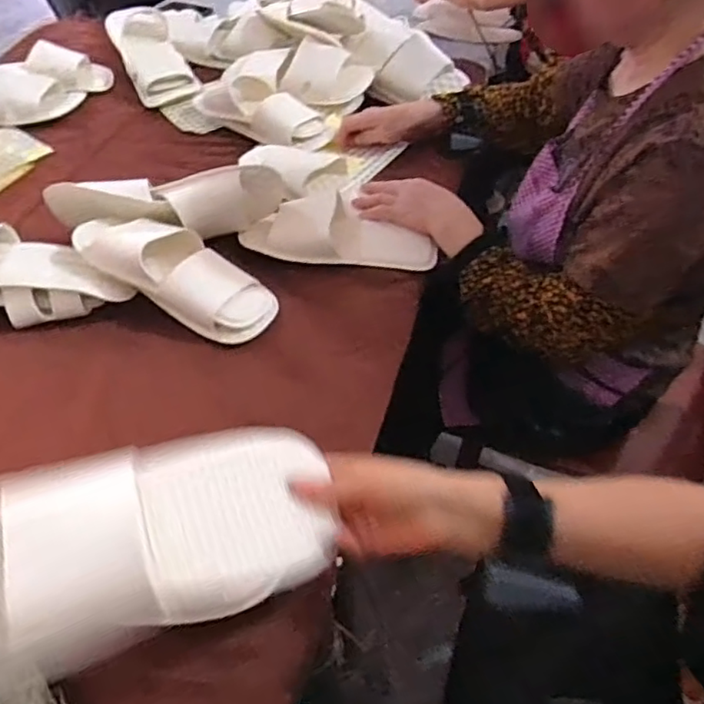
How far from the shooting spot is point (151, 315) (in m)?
0.752

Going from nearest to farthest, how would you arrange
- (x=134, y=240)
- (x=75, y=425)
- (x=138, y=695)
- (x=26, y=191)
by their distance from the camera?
1. (x=138, y=695)
2. (x=75, y=425)
3. (x=134, y=240)
4. (x=26, y=191)

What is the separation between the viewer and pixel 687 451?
1.103m

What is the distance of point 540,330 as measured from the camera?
2.404 ft

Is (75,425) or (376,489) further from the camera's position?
(75,425)

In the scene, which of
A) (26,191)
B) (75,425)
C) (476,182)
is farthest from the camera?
(476,182)

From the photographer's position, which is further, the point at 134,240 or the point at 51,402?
the point at 134,240

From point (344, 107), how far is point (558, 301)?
0.613 meters

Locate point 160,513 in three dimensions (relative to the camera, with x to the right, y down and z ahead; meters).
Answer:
(-0.123, 0.104, 0.394)

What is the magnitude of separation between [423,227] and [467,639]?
0.543 m

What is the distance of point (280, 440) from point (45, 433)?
12.58 inches

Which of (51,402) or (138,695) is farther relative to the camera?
(51,402)

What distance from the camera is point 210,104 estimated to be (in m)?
1.040

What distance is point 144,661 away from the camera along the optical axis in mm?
467

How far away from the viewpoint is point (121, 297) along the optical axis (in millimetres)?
748

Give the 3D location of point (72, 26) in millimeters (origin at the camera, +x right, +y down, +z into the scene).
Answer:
(-572, -666, 1253)

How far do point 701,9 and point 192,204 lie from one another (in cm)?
59.5

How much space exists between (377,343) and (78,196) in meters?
0.437

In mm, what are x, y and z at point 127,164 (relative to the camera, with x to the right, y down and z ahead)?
(-383, -320, 1045)

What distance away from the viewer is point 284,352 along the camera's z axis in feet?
2.325

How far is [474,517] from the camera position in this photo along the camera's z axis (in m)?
0.442

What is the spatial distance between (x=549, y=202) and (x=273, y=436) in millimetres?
502

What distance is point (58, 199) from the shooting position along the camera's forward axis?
2.606ft
